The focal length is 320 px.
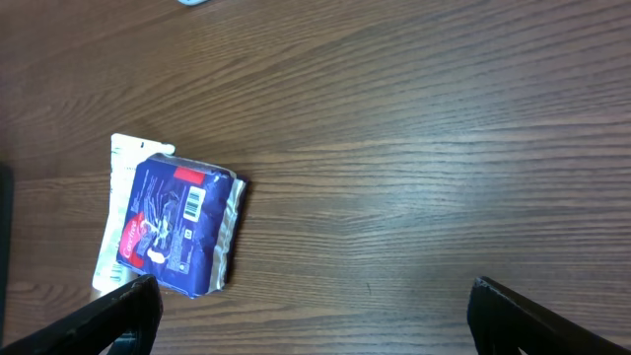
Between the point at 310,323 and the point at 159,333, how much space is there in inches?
8.03

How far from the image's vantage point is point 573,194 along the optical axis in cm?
25.2

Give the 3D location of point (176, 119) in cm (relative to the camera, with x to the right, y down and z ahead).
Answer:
(-17.6, -7.3, 41.4)

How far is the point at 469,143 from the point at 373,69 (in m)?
0.118

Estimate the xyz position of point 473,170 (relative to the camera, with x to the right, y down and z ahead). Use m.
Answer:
(0.142, -0.005, 0.280)

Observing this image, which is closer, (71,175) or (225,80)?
(225,80)

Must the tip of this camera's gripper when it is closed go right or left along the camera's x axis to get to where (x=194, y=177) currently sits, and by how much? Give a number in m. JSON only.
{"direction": "left", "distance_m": 0.119}

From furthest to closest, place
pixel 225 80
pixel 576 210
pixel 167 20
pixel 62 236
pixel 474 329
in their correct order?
pixel 62 236 > pixel 167 20 > pixel 225 80 > pixel 576 210 > pixel 474 329

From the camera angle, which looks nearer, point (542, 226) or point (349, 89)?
point (542, 226)

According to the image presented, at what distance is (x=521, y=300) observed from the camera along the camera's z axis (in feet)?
0.247

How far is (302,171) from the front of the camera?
34.1 cm

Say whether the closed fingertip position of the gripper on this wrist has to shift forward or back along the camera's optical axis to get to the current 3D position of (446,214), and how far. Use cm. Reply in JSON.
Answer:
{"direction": "forward", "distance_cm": 19.0}

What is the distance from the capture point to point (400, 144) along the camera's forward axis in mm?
305

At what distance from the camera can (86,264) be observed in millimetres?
450

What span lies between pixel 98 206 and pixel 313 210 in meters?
0.330

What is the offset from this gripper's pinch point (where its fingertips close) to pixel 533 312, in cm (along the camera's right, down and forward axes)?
(4.9, -0.5, -2.5)

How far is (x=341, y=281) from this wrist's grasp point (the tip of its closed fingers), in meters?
0.231

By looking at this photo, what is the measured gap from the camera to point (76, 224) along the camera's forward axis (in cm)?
46.7

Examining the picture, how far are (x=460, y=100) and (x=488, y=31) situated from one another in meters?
0.067

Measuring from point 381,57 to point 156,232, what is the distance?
0.961ft

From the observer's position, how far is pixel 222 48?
399 mm

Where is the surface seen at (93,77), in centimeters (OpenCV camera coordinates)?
(-33.8, -15.2, 48.8)

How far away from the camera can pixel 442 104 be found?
29.5cm

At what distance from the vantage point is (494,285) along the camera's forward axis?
0.084 meters

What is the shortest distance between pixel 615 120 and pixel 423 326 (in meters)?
0.227

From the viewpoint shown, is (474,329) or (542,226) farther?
(542,226)

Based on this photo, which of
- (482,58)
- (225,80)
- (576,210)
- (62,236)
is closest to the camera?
(576,210)
